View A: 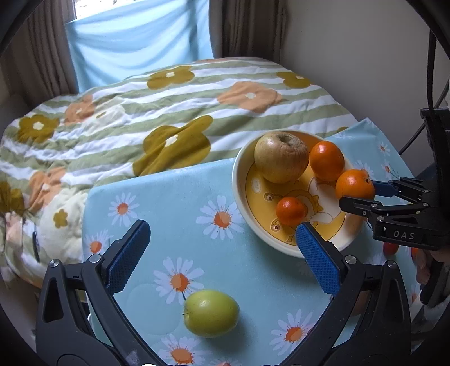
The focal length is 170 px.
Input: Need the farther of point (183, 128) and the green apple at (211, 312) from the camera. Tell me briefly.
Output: Point (183, 128) is deeper.
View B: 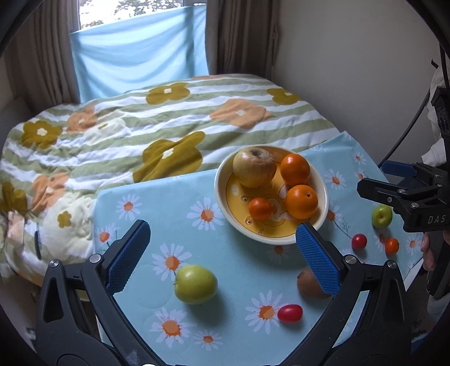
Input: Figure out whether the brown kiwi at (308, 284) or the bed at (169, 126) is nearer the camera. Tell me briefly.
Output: The closer one is the brown kiwi.
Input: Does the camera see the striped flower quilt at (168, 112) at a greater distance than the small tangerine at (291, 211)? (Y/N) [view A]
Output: Y
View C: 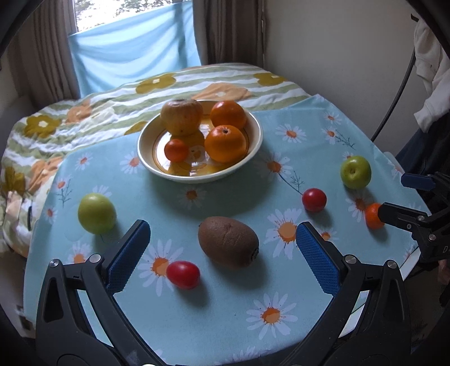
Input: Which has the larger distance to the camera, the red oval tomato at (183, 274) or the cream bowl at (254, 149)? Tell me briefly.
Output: I think the cream bowl.
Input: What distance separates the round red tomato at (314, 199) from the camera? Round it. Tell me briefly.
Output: Estimated at 0.19 meters.
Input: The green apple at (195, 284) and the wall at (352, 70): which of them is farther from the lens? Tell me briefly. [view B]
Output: The wall is deeper.
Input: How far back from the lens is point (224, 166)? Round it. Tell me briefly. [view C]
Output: Its depth is about 0.25 meters.
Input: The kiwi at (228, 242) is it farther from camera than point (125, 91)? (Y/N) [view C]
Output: N
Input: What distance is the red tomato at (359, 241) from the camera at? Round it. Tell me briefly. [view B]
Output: The depth is 0.22 meters.
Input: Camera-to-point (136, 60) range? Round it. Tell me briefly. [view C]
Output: The camera is 1.11 meters from point (136, 60).
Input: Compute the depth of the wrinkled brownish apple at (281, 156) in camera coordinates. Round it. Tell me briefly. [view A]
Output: Close to 0.19 meters.
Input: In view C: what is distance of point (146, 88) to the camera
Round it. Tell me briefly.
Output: I'd say 0.89 meters.
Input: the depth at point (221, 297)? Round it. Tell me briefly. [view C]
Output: It's 0.14 meters away.
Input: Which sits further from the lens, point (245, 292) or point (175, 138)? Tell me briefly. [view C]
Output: Point (175, 138), it's more distant.
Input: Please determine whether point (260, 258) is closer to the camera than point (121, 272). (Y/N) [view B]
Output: N
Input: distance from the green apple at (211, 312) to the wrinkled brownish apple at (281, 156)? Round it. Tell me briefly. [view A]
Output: 0.18 meters
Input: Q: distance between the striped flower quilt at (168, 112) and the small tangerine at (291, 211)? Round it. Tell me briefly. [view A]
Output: Around 0.63 meters.
